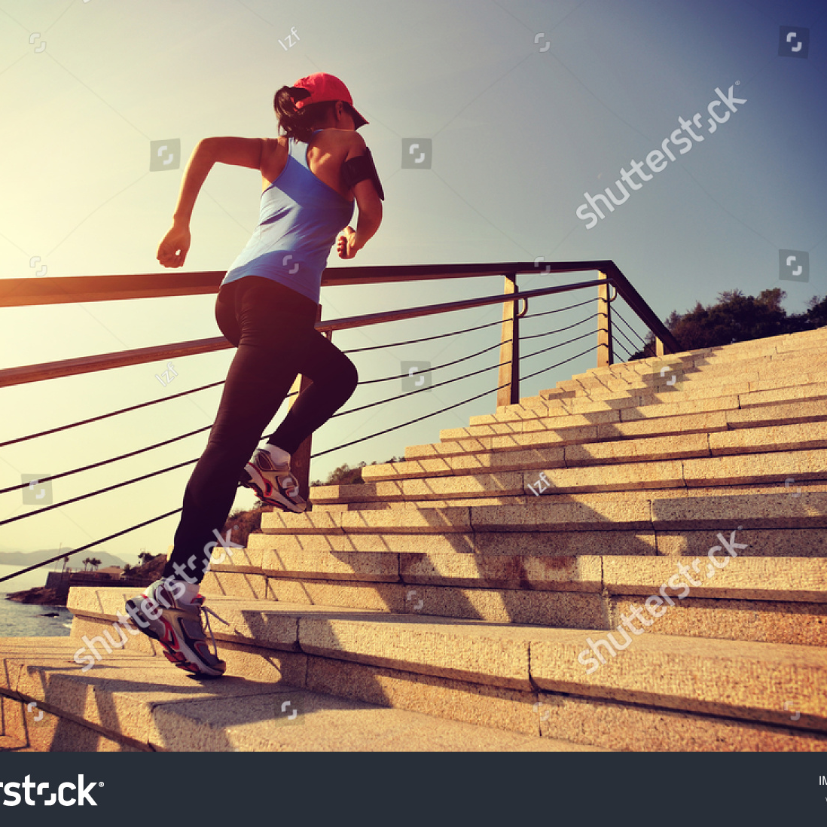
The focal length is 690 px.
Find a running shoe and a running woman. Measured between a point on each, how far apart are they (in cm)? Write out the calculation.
Running shoe: pixel (178, 630), depth ≈ 159.1 cm
Running woman: pixel (267, 334), depth ≈ 165.4 cm
Difference in the image plane ≈ 71.8 cm
Depth difference = 165.4 - 159.1 = 6.3 cm
Total distance = √(difference in the image plane² + depth difference²) = √(71.8² + 6.3²) = 72.1 cm
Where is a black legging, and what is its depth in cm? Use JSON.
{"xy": [257, 402], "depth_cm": 161.9}
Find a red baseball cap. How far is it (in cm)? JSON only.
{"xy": [327, 92], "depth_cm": 185.6}
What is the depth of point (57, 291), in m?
1.747
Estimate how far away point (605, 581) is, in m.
1.657
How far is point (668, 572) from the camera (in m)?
1.572
